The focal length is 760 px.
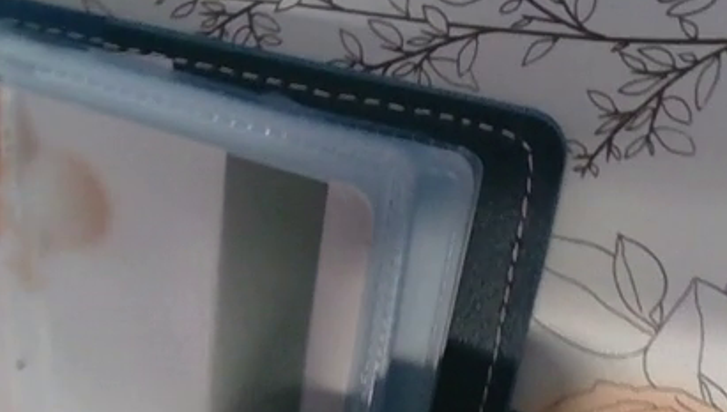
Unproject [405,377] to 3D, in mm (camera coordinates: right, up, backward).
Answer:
(5, -21, -94)

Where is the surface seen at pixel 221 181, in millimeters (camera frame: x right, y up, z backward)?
(-16, 3, -91)

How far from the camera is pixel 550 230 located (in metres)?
0.093

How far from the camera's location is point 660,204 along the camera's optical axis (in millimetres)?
88

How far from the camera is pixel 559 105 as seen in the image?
88mm

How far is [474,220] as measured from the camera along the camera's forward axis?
0.291ft

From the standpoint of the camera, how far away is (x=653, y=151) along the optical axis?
86 millimetres

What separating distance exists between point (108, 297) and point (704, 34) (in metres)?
0.079

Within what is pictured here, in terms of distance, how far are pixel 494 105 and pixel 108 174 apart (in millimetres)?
47

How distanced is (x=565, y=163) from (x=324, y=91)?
29 millimetres

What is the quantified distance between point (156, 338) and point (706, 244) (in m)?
0.070

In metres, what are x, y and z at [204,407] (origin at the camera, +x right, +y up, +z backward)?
(-0.021, -0.027, -0.101)

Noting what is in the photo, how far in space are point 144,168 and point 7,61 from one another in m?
0.022

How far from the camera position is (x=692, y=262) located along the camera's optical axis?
0.088m

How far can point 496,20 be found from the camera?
0.287ft

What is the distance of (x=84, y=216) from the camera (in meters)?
0.100

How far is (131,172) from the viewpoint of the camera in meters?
0.095
